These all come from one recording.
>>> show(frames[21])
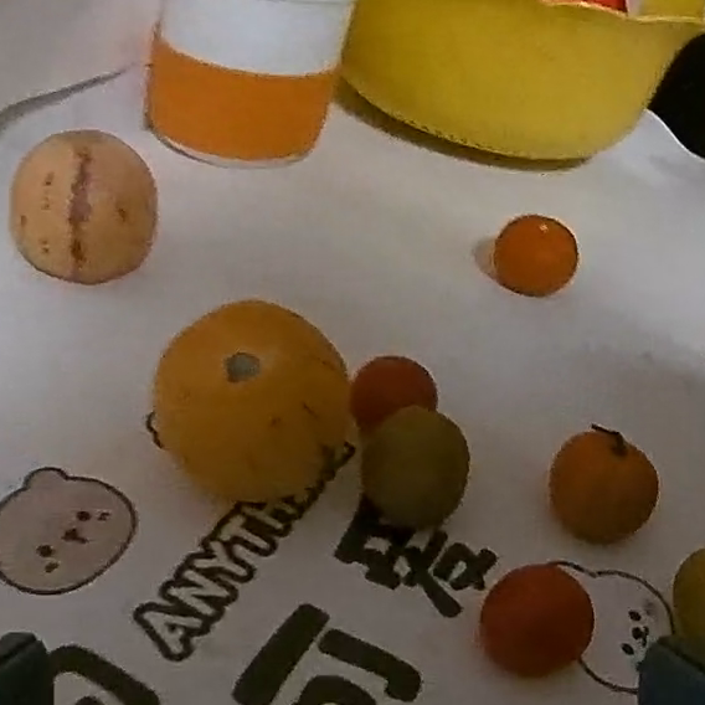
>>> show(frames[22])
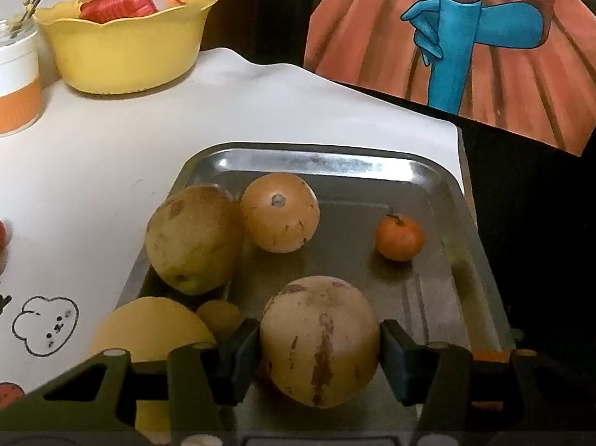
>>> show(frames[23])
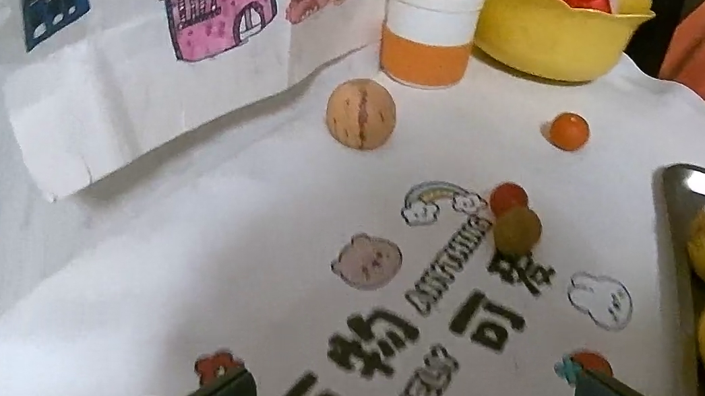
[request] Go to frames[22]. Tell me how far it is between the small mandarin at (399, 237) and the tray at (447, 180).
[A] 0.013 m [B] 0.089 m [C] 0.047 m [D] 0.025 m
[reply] [B] 0.089 m
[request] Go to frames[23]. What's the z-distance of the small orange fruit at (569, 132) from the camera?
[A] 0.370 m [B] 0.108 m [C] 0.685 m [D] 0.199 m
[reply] [A] 0.370 m
